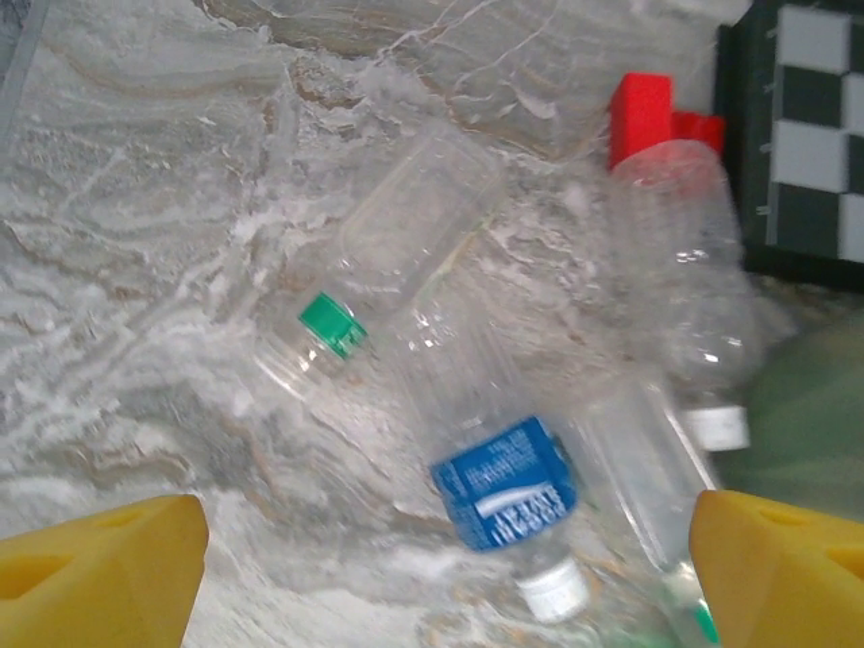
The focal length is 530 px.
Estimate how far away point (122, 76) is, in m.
0.346
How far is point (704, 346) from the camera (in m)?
0.274
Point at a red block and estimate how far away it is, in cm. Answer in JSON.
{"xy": [647, 114], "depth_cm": 31.9}
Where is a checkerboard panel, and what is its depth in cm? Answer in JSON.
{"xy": [810, 122], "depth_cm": 30.8}
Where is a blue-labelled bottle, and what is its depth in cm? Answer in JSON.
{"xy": [506, 478], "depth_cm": 23.7}
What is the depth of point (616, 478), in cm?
25.0
